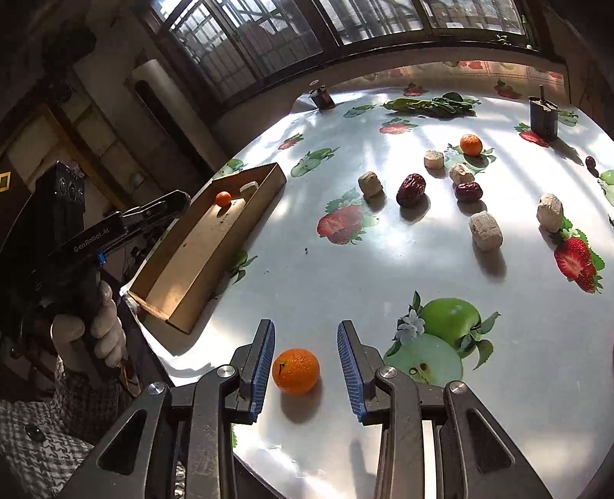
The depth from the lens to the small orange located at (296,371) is 14.4 centimeters.
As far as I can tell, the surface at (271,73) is 146.3 centimeters from the camera.
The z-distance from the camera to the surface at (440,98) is 34.0 centimeters.
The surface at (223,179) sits 46.6 centimeters from the camera.
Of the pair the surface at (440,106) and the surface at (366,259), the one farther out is the surface at (440,106).
